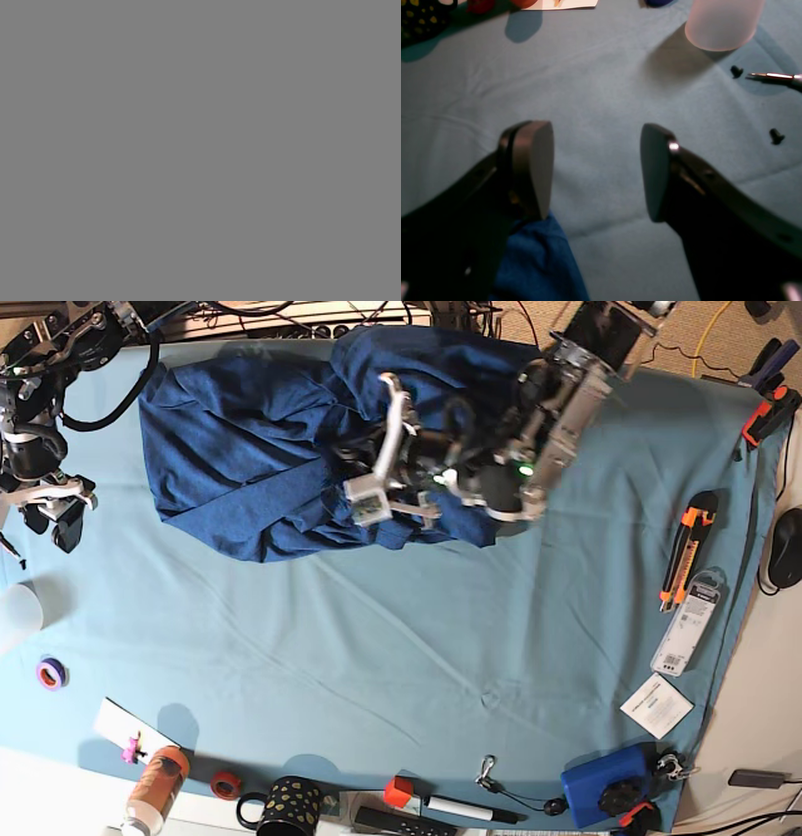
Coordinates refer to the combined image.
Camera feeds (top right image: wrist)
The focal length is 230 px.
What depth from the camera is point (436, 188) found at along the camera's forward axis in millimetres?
275

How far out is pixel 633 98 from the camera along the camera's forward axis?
282 mm

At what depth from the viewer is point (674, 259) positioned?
0.679 feet

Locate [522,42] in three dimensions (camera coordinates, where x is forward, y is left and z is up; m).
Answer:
(0.359, 0.126, 0.171)

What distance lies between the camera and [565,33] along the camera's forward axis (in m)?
0.350

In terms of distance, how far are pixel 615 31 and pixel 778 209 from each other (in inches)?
11.60

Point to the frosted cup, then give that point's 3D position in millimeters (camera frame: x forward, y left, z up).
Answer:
[722,23], at (262, -137, 145)

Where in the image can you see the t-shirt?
(536, 259)

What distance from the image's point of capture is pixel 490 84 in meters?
0.333

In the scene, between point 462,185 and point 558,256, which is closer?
point 462,185

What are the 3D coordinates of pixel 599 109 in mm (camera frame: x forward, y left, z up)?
(283, 3, 50)

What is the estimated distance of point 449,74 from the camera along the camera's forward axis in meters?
0.357

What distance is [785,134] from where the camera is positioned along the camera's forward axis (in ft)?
0.768

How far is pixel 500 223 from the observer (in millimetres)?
81

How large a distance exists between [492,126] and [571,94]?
0.114m

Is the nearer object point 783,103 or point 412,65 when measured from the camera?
point 783,103

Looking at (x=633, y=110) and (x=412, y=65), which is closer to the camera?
(x=633, y=110)

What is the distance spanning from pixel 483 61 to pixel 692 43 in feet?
1.019

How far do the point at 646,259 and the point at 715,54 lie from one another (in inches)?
9.97
